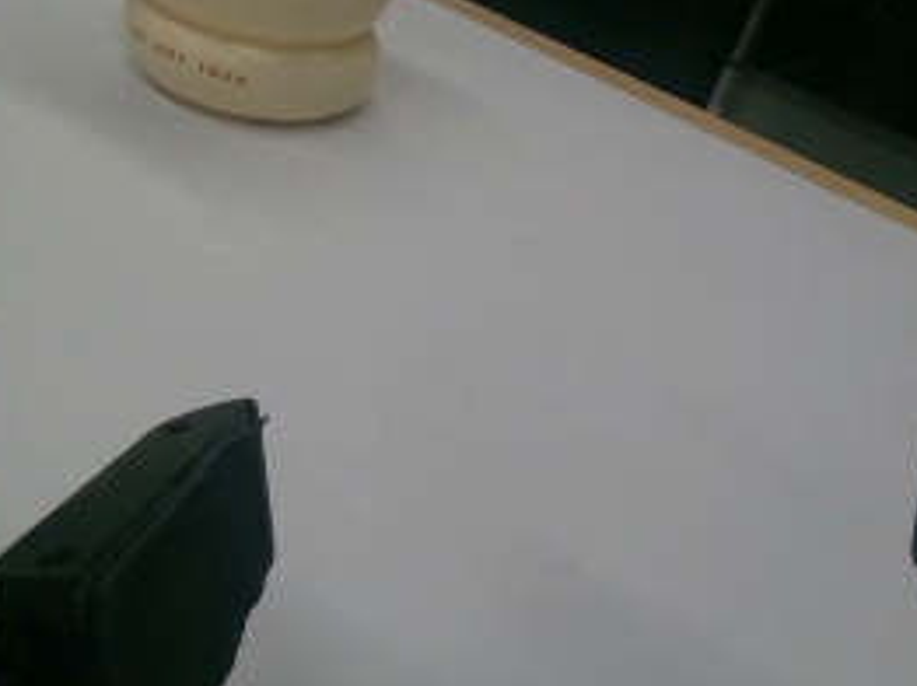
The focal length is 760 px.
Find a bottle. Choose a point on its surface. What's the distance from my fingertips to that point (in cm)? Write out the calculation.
Where the fingertips would meet: at (583, 429), depth ≈ 11.2 cm
Bottle: at (250, 33), depth ≈ 28.2 cm
Ahead = object depth - fingertip depth = 28.2 - 11.2 = 17.0 cm
Right of the fingertips ≈ -11.1 cm
Down from the fingertips ≈ -13.7 cm
Straight-line distance = √(ahead² + right² + down²) = √(17.0² + (-11.1)² + (-13.7)²) = 24.5 cm
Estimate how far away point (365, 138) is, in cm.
32.7
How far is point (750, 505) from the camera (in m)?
0.225
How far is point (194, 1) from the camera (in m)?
0.274
